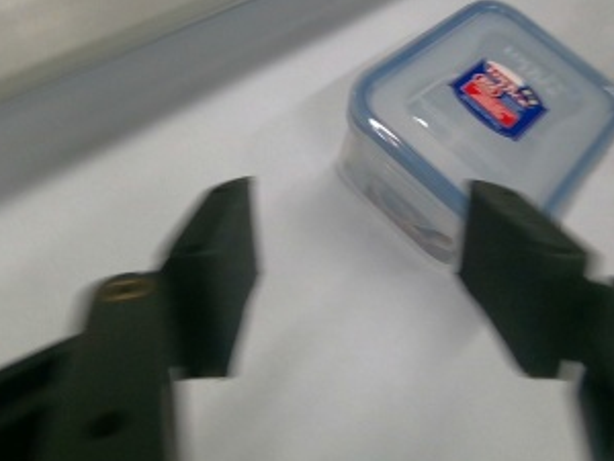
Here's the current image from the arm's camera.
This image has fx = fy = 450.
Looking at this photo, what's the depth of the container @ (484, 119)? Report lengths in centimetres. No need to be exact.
18 centimetres from the camera.

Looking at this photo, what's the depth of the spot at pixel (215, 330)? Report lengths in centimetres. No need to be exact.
8 centimetres from the camera.

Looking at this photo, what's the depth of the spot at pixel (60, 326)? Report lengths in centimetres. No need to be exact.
16 centimetres from the camera.

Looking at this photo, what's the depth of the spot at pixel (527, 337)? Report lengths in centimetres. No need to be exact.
8 centimetres from the camera.

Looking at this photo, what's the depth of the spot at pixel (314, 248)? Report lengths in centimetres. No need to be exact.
19 centimetres from the camera.

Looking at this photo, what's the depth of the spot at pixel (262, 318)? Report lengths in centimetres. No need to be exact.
18 centimetres from the camera.

